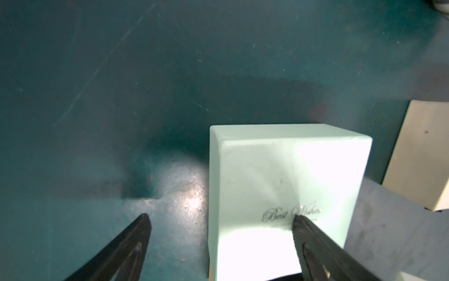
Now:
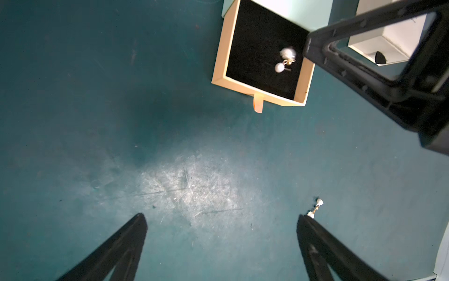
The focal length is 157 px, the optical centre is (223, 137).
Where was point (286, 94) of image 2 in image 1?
moved
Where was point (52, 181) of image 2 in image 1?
out of view
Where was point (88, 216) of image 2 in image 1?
out of view
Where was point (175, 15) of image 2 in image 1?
[160, 263]
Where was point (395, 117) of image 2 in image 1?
moved
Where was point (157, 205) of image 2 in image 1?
out of view
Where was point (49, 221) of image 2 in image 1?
out of view
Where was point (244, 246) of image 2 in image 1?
out of view
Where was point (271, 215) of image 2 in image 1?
out of view
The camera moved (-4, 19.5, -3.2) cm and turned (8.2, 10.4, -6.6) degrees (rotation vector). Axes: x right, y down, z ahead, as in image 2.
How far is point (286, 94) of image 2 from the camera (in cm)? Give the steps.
Same point in image 1: it moved, so can't triangulate
Estimated depth: about 15.4 cm
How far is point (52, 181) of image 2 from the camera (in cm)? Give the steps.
Same point in image 1: out of view, so can't triangulate
Estimated depth: about 11.8 cm
